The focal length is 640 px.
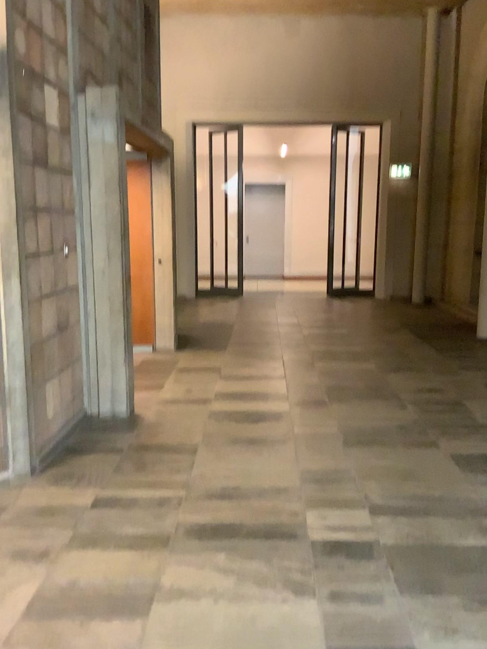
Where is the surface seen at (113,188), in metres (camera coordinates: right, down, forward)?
(-0.91, -0.95, 4.50)

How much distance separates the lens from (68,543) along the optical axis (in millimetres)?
2786

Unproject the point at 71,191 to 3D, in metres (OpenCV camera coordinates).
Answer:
(-1.13, -0.88, 4.25)

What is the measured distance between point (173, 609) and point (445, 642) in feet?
3.08

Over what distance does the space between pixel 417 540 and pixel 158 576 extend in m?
1.13

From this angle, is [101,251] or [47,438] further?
[101,251]

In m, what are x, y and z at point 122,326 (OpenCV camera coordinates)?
(-0.86, 0.02, 4.57)

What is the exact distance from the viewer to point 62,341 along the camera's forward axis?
4.07 m

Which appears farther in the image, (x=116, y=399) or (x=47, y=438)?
(x=116, y=399)

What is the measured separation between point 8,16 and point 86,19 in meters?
1.42

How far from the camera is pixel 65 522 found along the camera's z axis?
299 centimetres

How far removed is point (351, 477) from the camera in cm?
349

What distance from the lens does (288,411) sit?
471 centimetres

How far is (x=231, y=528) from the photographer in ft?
9.55

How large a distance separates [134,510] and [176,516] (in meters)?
0.22

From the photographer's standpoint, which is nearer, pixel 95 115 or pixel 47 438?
pixel 47 438

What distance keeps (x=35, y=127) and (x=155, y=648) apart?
276 centimetres

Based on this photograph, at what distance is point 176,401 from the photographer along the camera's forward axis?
4981 mm

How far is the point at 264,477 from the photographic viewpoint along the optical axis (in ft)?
11.5

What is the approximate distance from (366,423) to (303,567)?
1980mm

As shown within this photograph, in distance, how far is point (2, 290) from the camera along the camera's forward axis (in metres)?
3.30
